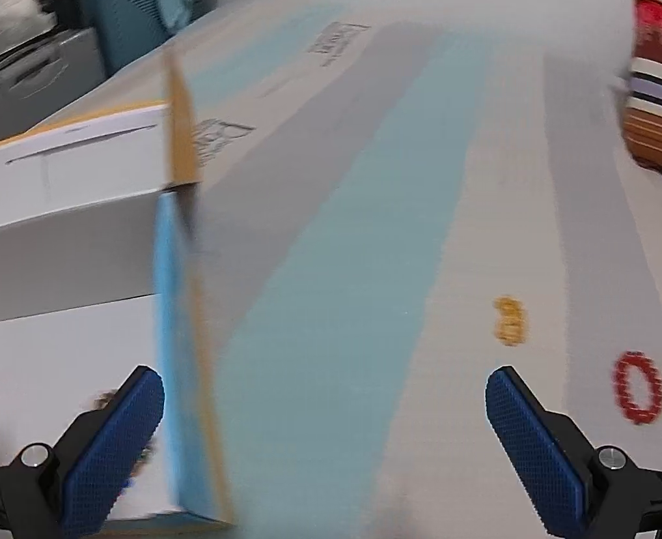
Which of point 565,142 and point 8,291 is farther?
point 565,142

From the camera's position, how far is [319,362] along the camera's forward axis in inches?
12.92

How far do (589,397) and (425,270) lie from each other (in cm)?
21.1

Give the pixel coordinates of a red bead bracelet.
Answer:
(638,386)

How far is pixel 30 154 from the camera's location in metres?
0.429

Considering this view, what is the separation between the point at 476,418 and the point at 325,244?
23.2cm

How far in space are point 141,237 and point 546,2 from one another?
114.7 cm

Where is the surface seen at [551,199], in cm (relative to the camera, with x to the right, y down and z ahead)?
(31.9, -9.9, 51.1)

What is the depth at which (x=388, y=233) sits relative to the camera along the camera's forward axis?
0.443 metres

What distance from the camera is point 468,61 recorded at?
0.835 metres

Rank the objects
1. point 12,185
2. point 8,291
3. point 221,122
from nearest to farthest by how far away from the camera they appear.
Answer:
1. point 8,291
2. point 12,185
3. point 221,122

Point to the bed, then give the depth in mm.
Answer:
(384, 254), 420 mm

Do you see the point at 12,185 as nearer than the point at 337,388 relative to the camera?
No

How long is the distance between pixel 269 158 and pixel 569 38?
3.125ft

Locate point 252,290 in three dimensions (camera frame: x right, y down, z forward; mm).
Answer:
(-75, 20, 378)

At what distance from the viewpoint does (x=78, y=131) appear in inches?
17.40

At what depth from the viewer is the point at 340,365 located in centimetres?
32.7

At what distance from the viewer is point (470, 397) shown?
307 millimetres

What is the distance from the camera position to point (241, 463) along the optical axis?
270mm
